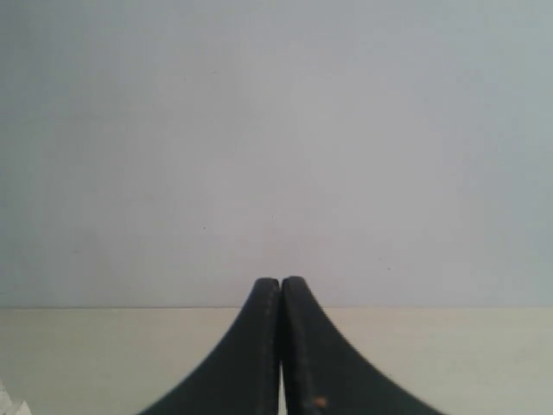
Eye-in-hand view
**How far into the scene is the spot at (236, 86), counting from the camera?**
59.8 cm.

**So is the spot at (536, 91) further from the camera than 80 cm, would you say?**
No.

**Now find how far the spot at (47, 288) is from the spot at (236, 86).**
53.2 cm.

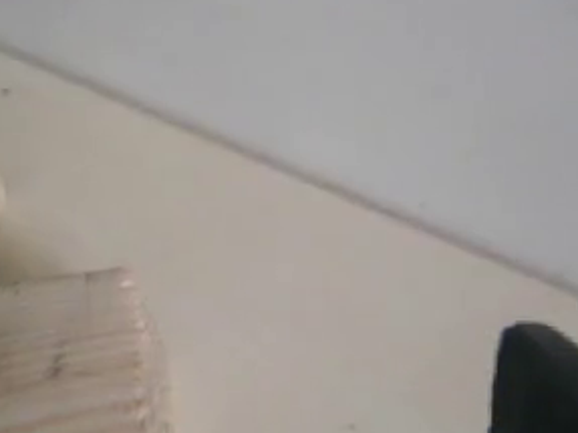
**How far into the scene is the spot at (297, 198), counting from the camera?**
27.9 cm.

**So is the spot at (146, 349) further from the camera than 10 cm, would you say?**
Yes.

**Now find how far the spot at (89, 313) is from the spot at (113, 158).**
8.9 cm.

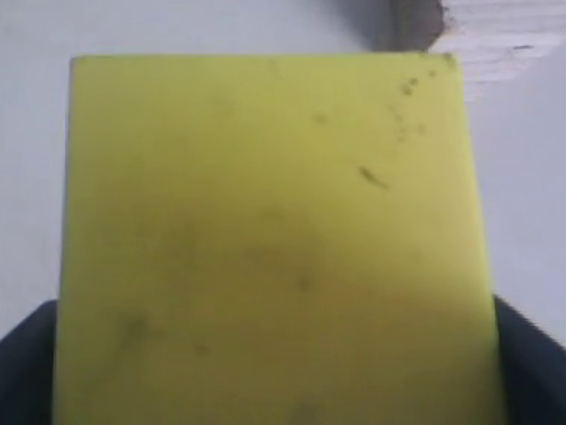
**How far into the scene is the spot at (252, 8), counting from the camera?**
30.0 cm.

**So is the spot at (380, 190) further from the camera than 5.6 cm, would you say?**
Yes.

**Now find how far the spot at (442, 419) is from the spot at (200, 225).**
4.0 cm.

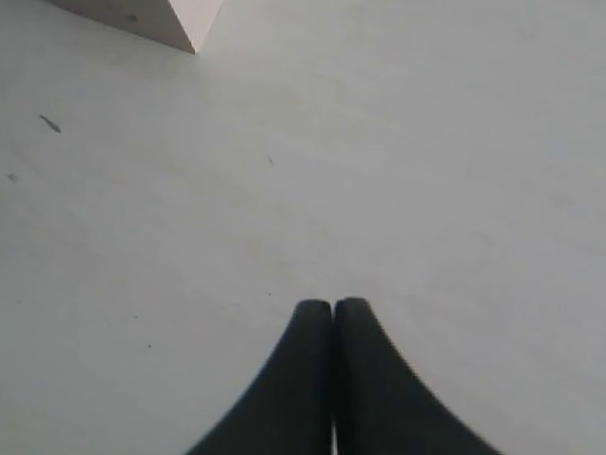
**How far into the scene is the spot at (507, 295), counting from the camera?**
29.1 cm.

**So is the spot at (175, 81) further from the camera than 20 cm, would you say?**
Yes.

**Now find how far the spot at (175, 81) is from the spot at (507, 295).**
20.0 cm.

